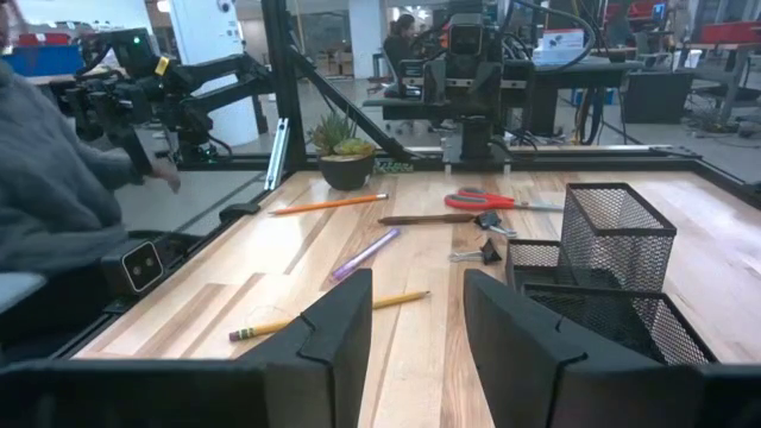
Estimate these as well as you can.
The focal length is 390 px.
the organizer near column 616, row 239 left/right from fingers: Right: 15.9 cm.
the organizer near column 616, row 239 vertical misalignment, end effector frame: Down: 5.8 cm.
